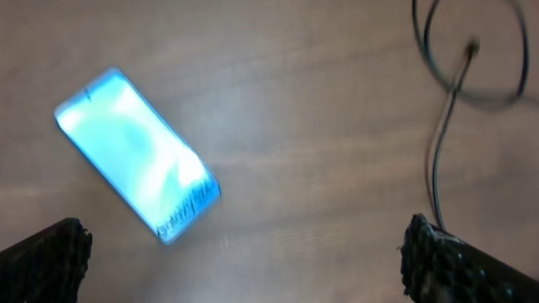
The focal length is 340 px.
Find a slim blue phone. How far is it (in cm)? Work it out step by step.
Location: (144, 158)
Edges: (81, 91), (197, 218)
Size in the image = √((197 − 81)² + (218 − 91)²) = 172 px
Actual size ≈ 16.3 cm
Depth = focal length × actual size ÷ size in the image = 340 × 16.3 ÷ 172 = 32.2 cm
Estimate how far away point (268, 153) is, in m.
0.357
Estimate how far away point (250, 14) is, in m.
0.374
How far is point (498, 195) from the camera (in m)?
0.421
